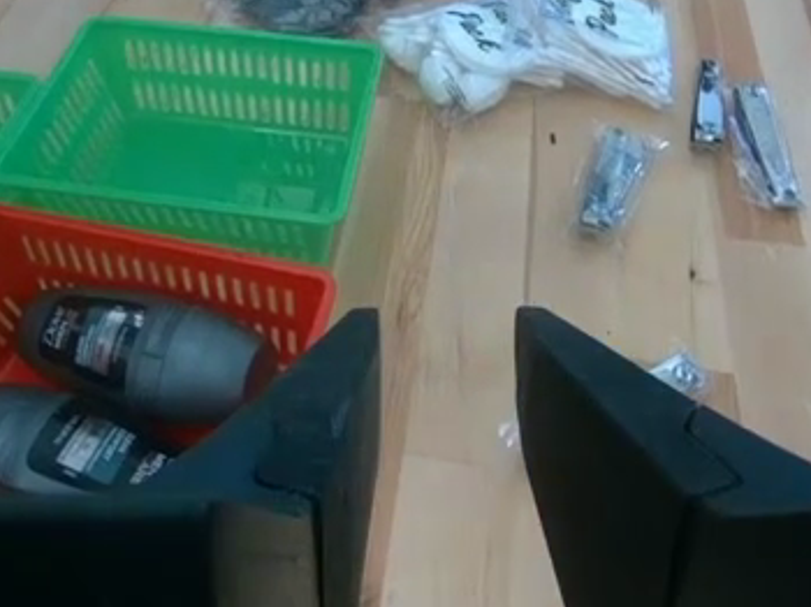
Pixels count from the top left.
Determine the axial distance between the fingertips and the red basket located at (17, 253). In centimetres, please. Round it. Spell it out.

Eighteen centimetres

The green basket located at (186, 137) right of the gripper? True or false?

False

Determine the left-right offset of the red basket located at (17, 253) from the fingertips. In centimetres, please. Round it. Spell it out.

Sixteen centimetres to the left

